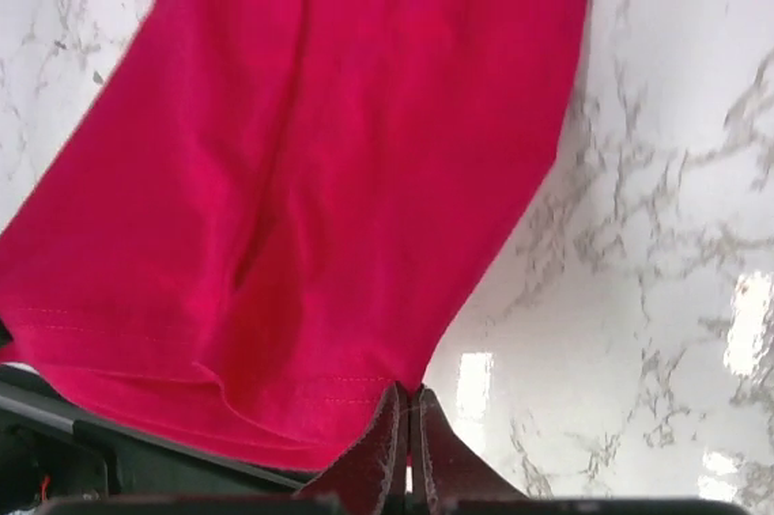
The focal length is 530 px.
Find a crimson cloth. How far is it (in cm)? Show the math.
Pixel: (255, 238)
Endpoints: (112, 77), (468, 292)
Span in pixels = sqrt((468 - 112)**2 + (292 - 77)**2) = 416 px
True span ~ 18.1 cm
Depth = focal length * true span / span in pixels = 530 * 18.1 / 416 = 23.1 cm
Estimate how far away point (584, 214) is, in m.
0.23
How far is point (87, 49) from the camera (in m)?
0.34
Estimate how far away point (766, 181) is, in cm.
19.8
